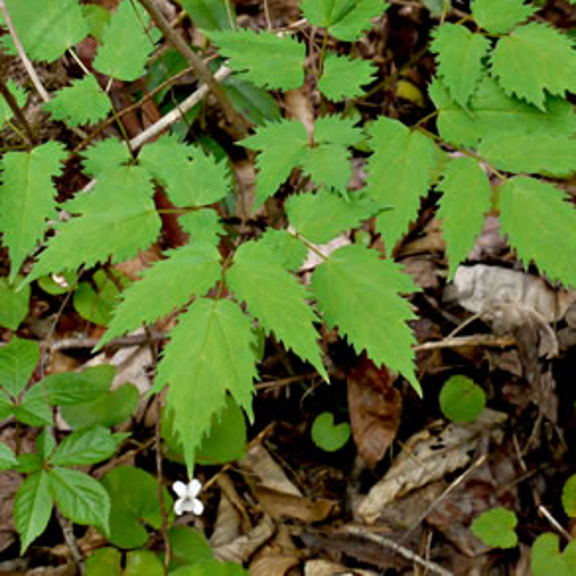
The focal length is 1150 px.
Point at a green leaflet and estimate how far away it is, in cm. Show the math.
Position in the image: (206, 369)
Edge pixels: (190, 474), (223, 300)
Size in the image = sqrt((223 - 190)^2 + (474 - 300)^2) = 177 px
Actual size: about 7.6 cm
Distance = focal length * actual size / size in the image = 1150 * 7.6 / 177 = 49.4 cm
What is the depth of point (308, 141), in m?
0.571
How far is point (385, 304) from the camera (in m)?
0.519
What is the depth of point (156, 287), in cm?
51.0
